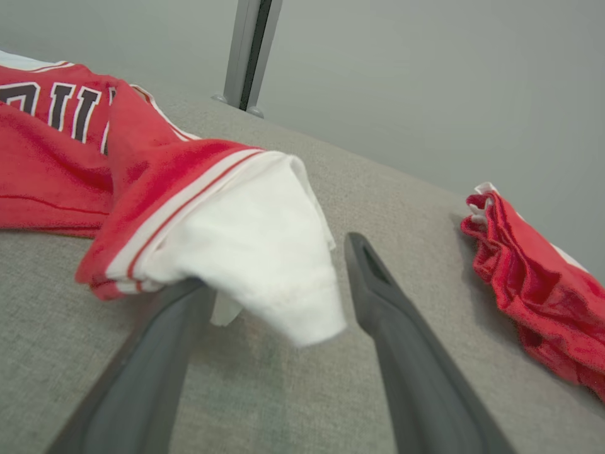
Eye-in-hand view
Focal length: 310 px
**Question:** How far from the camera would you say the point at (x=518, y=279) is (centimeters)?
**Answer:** About 20.7 centimeters

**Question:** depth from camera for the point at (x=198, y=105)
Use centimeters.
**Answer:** About 31.6 centimeters

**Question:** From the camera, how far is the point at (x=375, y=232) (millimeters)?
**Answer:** About 244 millimeters

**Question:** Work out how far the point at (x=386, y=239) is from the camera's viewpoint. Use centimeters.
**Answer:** About 24.2 centimeters

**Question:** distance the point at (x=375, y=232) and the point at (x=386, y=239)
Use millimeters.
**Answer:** About 9 millimeters

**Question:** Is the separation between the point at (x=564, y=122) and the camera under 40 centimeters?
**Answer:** No

